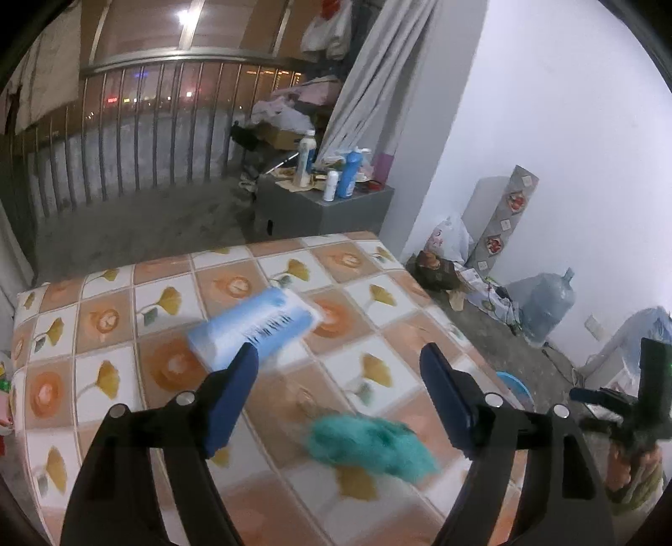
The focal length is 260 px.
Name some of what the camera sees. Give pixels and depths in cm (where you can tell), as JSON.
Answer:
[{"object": "table", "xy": [105, 294]}, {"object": "blue-white box", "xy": [252, 326], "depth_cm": 25.6}]

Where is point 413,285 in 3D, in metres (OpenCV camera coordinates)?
(0.137, 0.006, 0.440)

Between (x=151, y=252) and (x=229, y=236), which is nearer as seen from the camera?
(x=151, y=252)

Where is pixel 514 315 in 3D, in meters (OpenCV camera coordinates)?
(0.992, 0.181, 1.174)

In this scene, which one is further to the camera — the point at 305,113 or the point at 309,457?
the point at 305,113

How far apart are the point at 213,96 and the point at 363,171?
4.425ft

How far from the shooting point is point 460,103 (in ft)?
2.77

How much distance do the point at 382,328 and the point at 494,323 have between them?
1.18 metres

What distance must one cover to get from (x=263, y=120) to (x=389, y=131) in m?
0.71

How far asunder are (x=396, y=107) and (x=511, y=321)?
130.9cm

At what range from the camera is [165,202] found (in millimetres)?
1388

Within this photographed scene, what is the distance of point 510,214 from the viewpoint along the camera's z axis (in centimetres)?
113.1

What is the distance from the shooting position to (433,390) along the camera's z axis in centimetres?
9.1

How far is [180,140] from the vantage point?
4.720 ft

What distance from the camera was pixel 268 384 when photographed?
0.788ft

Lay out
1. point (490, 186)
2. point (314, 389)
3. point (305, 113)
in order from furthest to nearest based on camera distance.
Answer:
point (490, 186) > point (305, 113) > point (314, 389)

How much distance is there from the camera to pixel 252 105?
1566 mm

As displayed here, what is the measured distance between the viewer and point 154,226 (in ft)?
3.85
